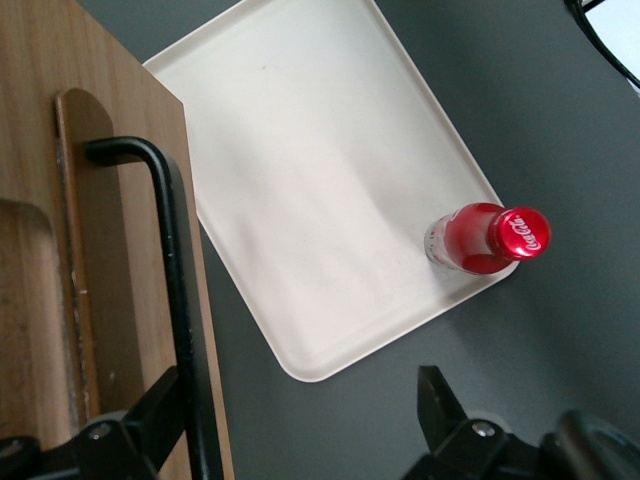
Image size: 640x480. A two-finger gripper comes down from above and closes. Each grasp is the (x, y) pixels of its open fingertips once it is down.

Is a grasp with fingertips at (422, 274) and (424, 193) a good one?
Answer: No

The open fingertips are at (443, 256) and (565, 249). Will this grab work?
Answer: Yes

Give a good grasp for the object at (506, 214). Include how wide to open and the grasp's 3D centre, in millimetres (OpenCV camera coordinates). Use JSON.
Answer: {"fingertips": [[494, 277], [496, 195]], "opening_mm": 49, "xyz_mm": [102, -2, 229]}

